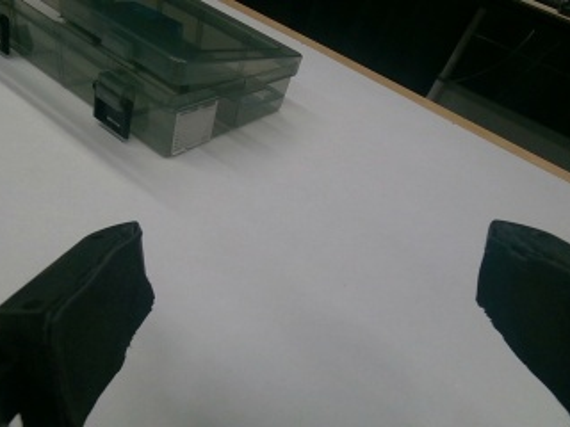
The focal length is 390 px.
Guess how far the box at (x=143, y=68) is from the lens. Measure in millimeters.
205 millimeters

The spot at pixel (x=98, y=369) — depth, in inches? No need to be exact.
3 inches

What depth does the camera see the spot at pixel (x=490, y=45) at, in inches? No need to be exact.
60 inches

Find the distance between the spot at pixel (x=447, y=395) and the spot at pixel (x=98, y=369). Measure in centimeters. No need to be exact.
15 centimeters

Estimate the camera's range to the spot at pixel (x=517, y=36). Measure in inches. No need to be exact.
59 inches

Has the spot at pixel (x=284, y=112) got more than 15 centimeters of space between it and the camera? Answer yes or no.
yes

